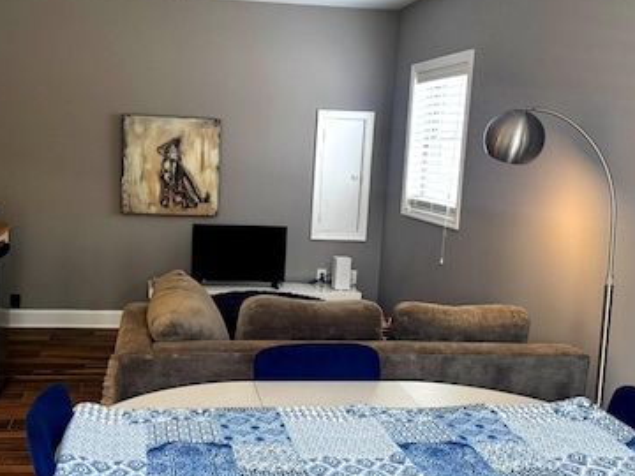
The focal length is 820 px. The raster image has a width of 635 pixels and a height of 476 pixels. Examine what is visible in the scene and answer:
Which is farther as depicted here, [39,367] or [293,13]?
[293,13]

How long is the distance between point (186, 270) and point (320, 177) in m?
1.30

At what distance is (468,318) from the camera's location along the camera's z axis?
351cm

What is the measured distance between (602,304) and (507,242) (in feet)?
3.42

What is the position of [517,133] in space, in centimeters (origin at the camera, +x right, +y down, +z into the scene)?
(76, -40, 321)

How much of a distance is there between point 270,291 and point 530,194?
2.41 m

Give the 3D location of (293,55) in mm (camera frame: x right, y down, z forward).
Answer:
(-189, -1407, 6357)

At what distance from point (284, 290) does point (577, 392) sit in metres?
3.14

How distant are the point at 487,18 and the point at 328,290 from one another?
242 centimetres

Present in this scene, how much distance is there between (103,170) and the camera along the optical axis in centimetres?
618

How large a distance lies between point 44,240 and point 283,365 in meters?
3.98

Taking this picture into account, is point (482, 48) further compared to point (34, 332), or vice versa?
point (34, 332)

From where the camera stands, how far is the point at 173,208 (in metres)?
6.28

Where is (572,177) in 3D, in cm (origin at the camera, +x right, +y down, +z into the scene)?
(117, -28, 390)

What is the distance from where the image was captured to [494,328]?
3.53 metres

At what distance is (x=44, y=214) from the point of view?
6.12m

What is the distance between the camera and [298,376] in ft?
8.97

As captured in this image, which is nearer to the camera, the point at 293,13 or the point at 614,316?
the point at 614,316

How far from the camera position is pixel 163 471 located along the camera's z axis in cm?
179

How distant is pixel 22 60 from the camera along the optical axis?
19.6 ft

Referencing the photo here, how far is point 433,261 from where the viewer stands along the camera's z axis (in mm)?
5612

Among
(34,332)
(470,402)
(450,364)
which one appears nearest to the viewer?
(470,402)

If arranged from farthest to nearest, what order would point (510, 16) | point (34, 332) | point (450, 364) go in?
point (34, 332) → point (510, 16) → point (450, 364)
